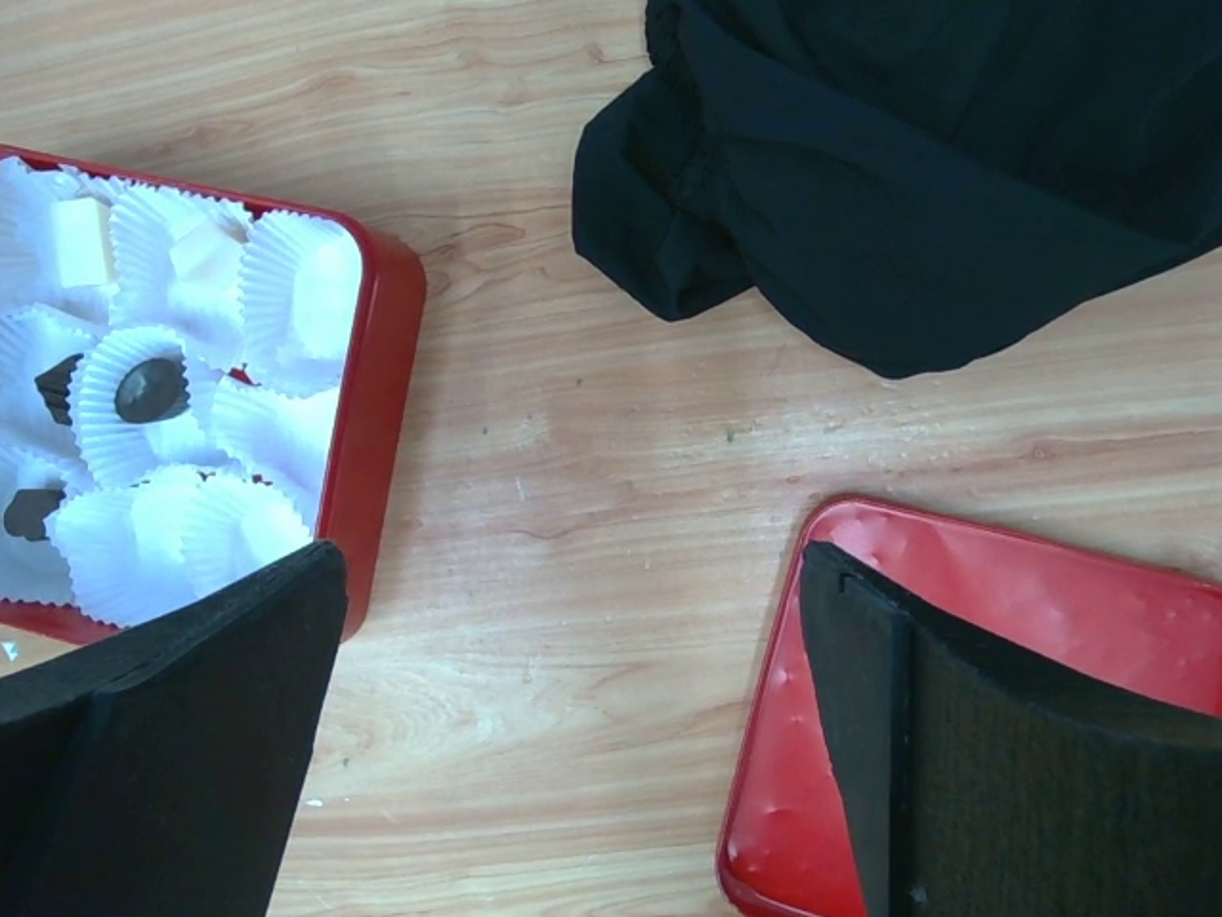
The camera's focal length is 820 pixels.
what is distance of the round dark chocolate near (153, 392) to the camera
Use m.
It's about 0.345 meters away.
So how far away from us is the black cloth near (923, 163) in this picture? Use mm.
The camera is 250 millimeters from the black cloth near (923, 163).
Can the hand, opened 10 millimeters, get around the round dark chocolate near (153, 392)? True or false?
False.
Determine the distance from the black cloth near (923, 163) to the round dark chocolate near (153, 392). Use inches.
About 12.2 inches.
